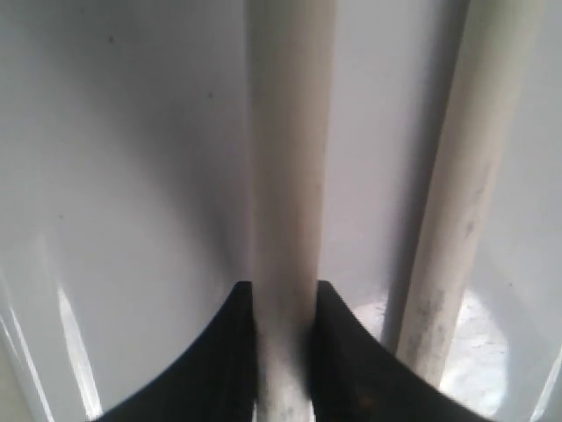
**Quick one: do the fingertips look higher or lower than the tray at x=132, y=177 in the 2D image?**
The fingertips are lower in the 2D image.

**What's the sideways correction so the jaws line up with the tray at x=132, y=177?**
Roughly 4 cm left.

